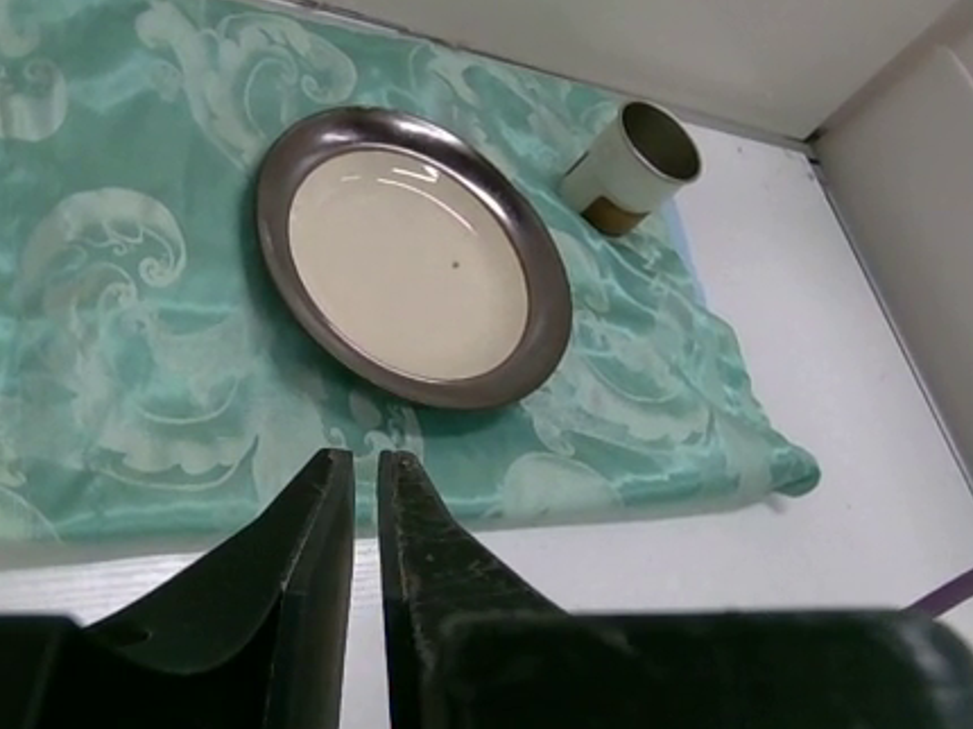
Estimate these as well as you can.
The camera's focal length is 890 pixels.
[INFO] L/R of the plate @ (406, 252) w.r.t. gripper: Right.
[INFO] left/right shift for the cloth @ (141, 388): 12.2 centimetres left.
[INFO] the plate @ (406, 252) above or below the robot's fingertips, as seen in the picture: Above.
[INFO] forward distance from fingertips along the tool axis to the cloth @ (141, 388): 19.2 centimetres.
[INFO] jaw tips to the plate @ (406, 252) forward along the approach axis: 33.6 centimetres.
